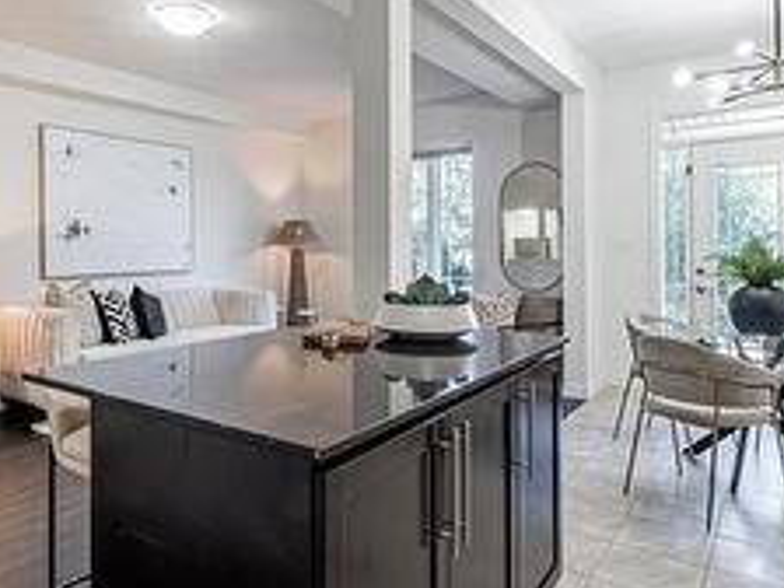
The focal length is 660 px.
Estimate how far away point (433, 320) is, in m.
2.004
